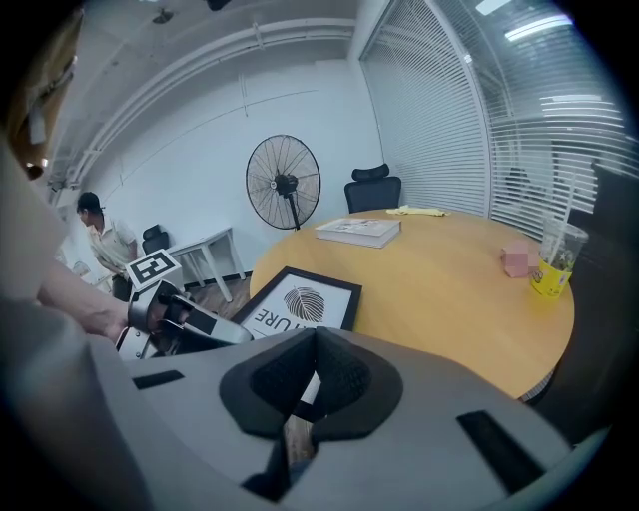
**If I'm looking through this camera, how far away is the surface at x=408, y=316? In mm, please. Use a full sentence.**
The picture puts the surface at x=408, y=316 at a depth of 185 millimetres.

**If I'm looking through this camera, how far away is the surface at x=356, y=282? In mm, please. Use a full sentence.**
The picture puts the surface at x=356, y=282 at a depth of 283 millimetres.

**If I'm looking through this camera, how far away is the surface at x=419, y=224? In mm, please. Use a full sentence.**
The picture puts the surface at x=419, y=224 at a depth of 527 millimetres.

